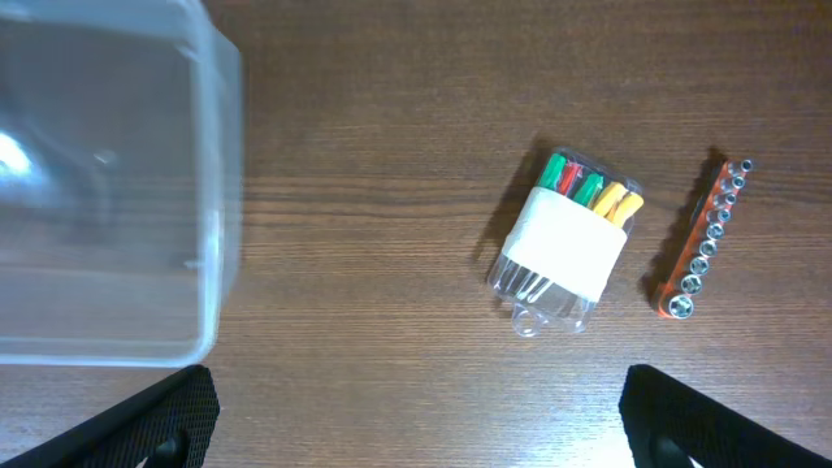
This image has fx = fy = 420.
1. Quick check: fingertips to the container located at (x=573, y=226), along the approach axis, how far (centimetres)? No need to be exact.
18 centimetres
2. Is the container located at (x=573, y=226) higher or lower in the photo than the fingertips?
higher
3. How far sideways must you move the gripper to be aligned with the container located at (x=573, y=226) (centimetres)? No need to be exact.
right by 11 centimetres
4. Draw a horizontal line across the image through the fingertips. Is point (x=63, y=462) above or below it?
below
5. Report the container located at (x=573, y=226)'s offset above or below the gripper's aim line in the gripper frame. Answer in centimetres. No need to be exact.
down by 4 centimetres
